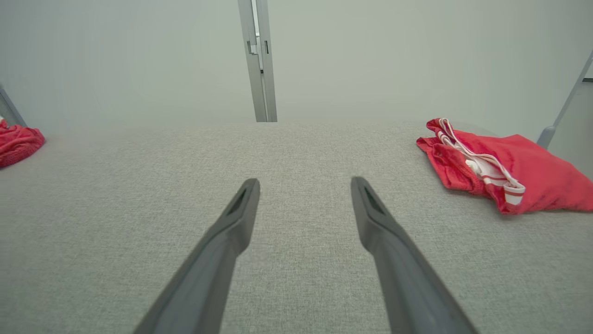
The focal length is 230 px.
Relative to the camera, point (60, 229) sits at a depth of 24.5 centimeters.
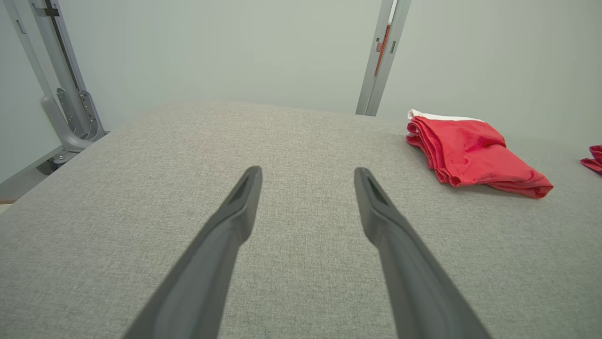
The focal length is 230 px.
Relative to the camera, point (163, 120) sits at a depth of 39.9 centimeters.
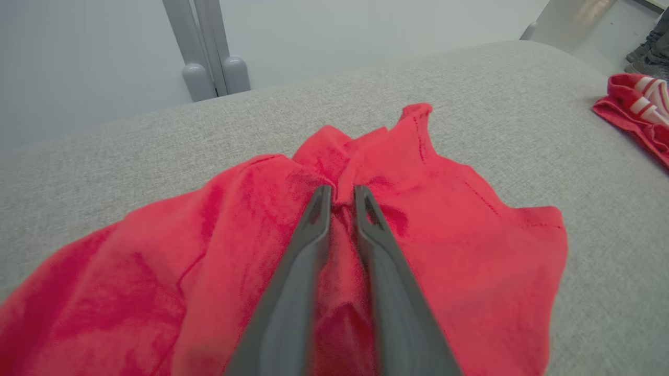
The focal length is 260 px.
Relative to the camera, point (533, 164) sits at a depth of 20.1 centimeters.
